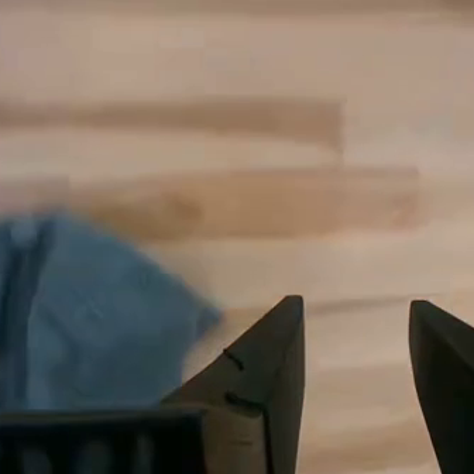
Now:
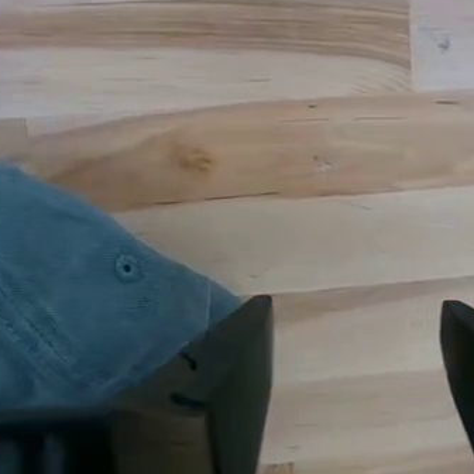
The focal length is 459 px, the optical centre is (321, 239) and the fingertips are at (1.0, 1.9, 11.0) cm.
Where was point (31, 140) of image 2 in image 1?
[72, 191]
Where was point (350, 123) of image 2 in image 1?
[299, 187]
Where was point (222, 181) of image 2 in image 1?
[207, 225]
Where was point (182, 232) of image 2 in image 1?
[178, 262]
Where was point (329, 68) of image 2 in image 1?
[284, 148]
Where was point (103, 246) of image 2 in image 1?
[132, 269]
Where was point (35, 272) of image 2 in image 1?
[86, 285]
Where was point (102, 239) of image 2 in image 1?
[133, 264]
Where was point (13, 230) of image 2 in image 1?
[71, 256]
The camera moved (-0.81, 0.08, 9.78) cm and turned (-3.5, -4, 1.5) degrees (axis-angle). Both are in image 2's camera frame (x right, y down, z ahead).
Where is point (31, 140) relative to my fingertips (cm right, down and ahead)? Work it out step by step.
In image 1: (72, 191)
Lens distortion: small
With the camera's turn undone = (72, 191) rotated by (3.5, 4, -1.5) degrees = (109, 171)
Parallax in x = 109 - 31 = 78 px
Pixels from centre = 109 - 321 = -212 px
Depth = (focal length * move right - pixels from centre * move ahead) / parallax = (459 * (-0.81) - (-212) * 9.78) / 78 = (-371.79 - (-2073.36)) / 78 = 1701.57 / 78 = 21.8 cm
Right of the camera: about -13.9 cm
Down from the camera: about -4.8 cm
Offset = (right, down, depth) - fingertips = (-13.9, -4.8, 21.8) - (1.0, 1.9, 11.0) = (-14.9, -6.7, 10.8) cm
Would closing now pinch that exact spot? no
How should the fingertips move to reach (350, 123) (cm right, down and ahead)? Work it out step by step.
In image 1: (299, 187)
Lens distortion: small
With the camera's turn undone = (299, 187) rotated by (3.5, 4, -1.5) degrees = (329, 159)
Parallax in y = 159 - 123 = 36 px
Pixels from centre = 159 - 239 = -80 px
Depth = (focal length * move down - pixels from centre * move ahead) / parallax = (459 * 0.08 - (-80) * 9.78) / 36 = (36.72 - (-782.4)) / 36 = 819.12 / 36 = 22.8 cm
Right of the camera = (x - centre x) * depth / focal length = (350 - 321) * 22.8 / 459 = 1.4 cm
Down from the camera = (y - centre y) * depth / focal length = (123 - 239) * 22.8 / 459 = -5.8 cm
Offset = (right, down, depth) - fingertips = (1.4, -5.8, 22.8) - (1.0, 1.9, 11.0) = (0.4, -7.7, 11.8) cm
Would closing now pinch that exact spot? no
